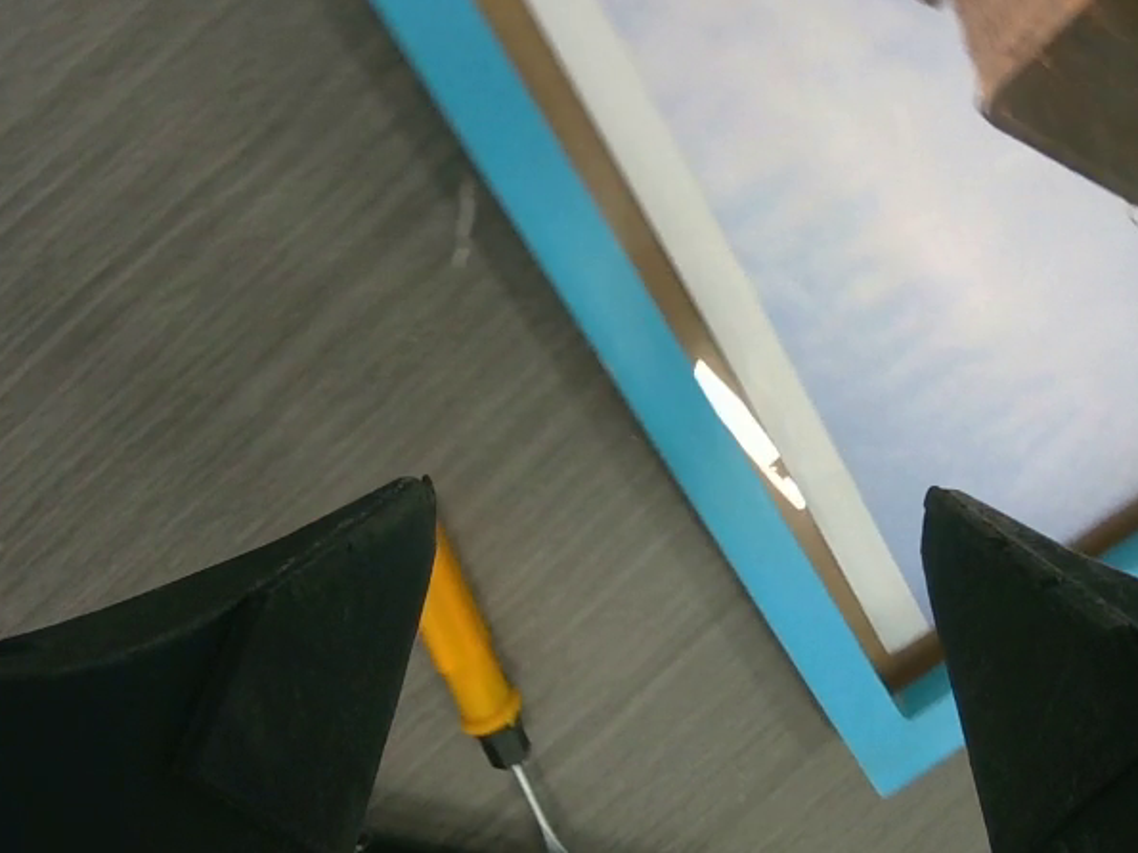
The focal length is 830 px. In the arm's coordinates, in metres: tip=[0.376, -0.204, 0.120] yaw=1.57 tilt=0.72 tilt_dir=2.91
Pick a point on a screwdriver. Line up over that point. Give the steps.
Screwdriver: at (456, 637)
Going straight down, the gripper lands at: (614, 399)
Error right in the image ≈ -0.049 m
Error up in the image ≈ -0.068 m
Image right, in the arm's axes = (cos(yaw), sin(yaw)) = (cos(1.57), sin(1.57)) = (0.001, 1.000)
Image up, in the arm's axes = (-sin(yaw), cos(yaw)) = (-1.000, 0.001)
Move = error right · image right + error up · image up = -0.049 · (0.001, 1.000) + (-0.068) · (-1.000, 0.001) = (0.068, -0.049) m
New position = tip + move = (0.376, -0.204) + (0.068, -0.049) = (0.444, -0.253) m
Length of the move = √(0.068² + (-0.049)²) = 0.084 m
Lined up to begin with (within 0.02 m)? 0.084 ≥ 0.02, so no
